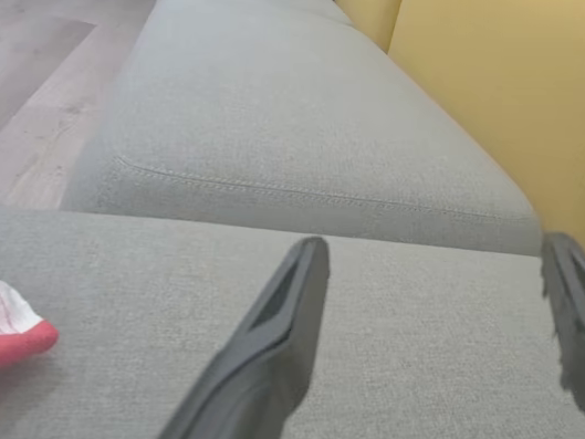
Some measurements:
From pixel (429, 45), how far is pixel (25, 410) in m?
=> 1.198 m
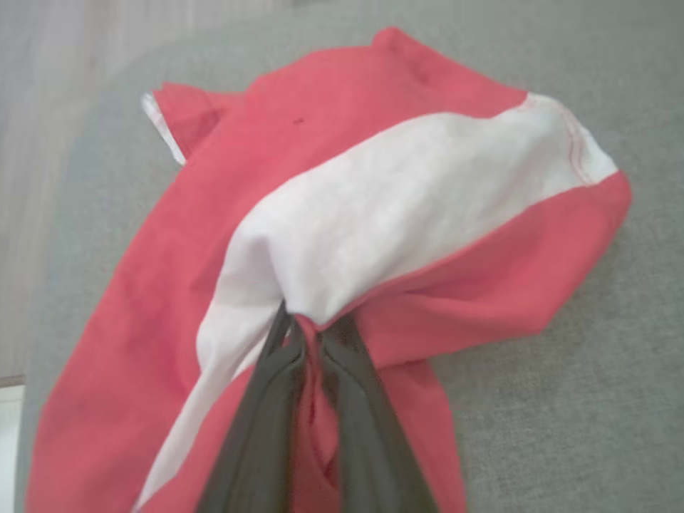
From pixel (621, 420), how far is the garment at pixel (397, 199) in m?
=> 0.106 m
